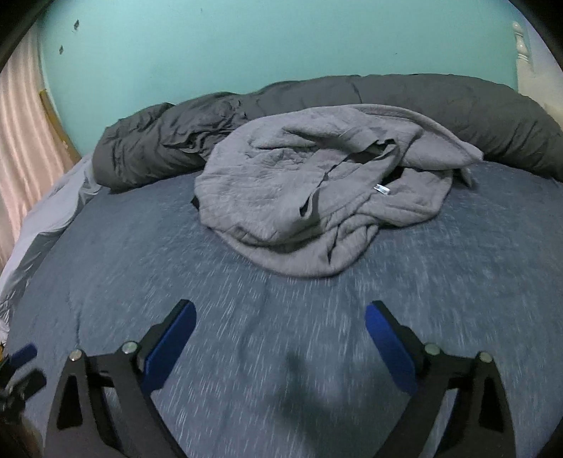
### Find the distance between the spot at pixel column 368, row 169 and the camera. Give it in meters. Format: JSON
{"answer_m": 0.322}

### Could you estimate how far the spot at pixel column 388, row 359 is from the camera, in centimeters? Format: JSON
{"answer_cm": 8.2}

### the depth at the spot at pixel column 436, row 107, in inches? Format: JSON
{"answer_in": 13.4}

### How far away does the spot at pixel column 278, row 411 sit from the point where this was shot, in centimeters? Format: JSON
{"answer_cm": 15.9}

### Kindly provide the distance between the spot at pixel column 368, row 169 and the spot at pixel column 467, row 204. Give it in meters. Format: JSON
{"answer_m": 0.200}

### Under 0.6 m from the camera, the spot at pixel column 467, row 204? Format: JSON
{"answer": true}

